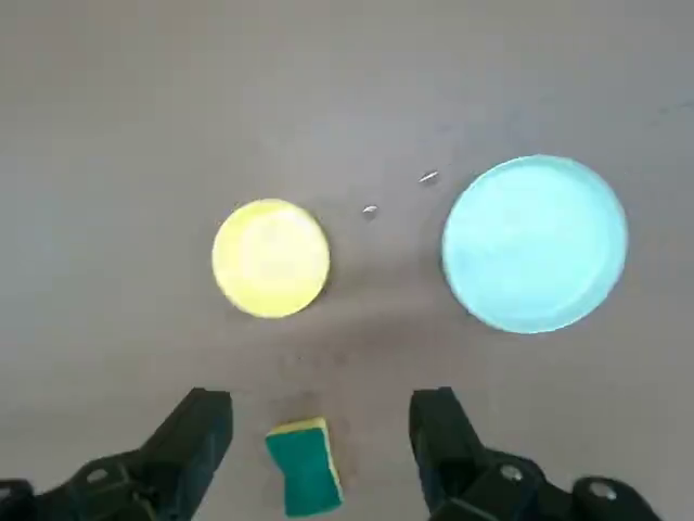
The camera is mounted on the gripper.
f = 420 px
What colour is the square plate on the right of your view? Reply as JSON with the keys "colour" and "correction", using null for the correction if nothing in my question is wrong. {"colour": "light blue", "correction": "The plate on the right is round, not square."}
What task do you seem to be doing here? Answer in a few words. Reaching to pick up a sponge.
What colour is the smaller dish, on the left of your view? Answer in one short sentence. The smaller dish is yellow.
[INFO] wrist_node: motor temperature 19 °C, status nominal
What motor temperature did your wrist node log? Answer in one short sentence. The logged motor temperature was 19 °C.
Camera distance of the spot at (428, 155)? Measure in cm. 45 centimeters.
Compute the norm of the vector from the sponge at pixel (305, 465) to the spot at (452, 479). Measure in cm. 42 centimeters.
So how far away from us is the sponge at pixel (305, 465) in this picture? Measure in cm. 47 centimeters.
